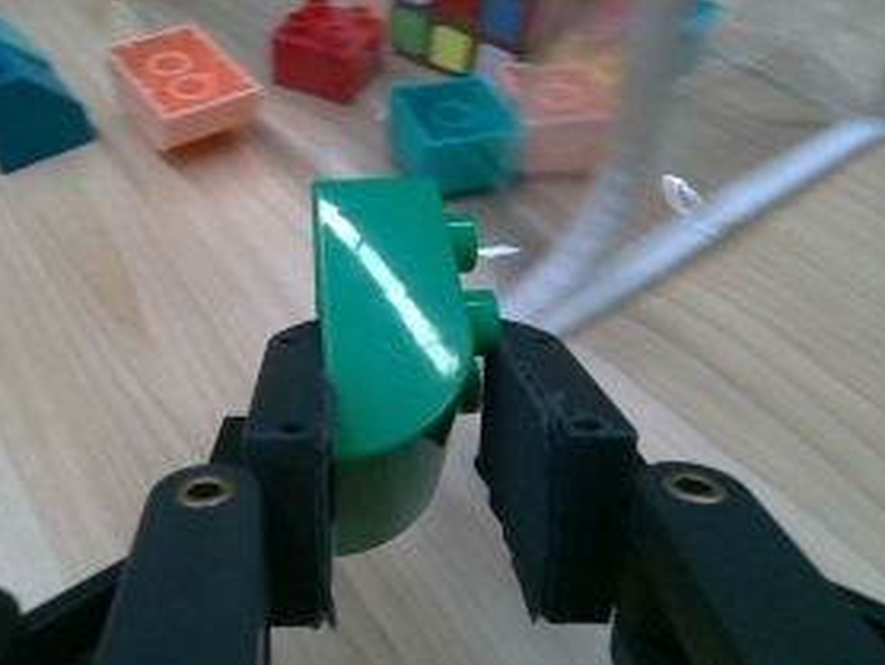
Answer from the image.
depth from camera, the green curved brick at 405,329 vs the blue block at 453,138: closer
Toward the green curved brick at 405,329, the blue block at 453,138 must move in the image in this vertical direction: down.
